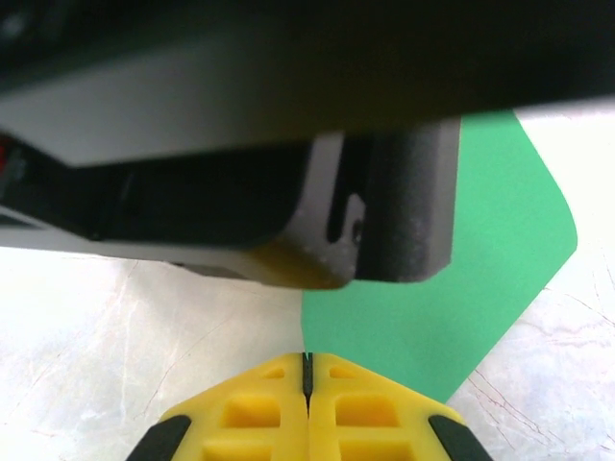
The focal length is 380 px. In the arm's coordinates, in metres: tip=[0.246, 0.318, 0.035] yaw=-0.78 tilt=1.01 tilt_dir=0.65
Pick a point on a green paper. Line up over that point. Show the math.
Green paper: pixel (426, 333)
Going straight down, the gripper lands at: (309, 374)
Gap right in the picture: about 0.047 m
Gap up in the picture: about 0.020 m
Picture right, in the arm's axes = (cos(yaw), sin(yaw)) = (cos(-0.78), sin(-0.78)) = (0.711, -0.703)
Picture up, in the arm's axes = (-sin(yaw), cos(yaw)) = (0.703, 0.711)
Move = gap right * picture right + gap up * picture up = 0.047 * (0.711, -0.703) + 0.020 * (0.703, 0.711) = (0.047, -0.019) m
Target = tip + move = (0.246, 0.318) + (0.047, -0.019) = (0.293, 0.299) m
Distance to move = sqrt(0.047^2 + (-0.019)^2) = 0.051 m
Lined up to begin with (within 0.02 m)? 0.051 >= 0.02, so no
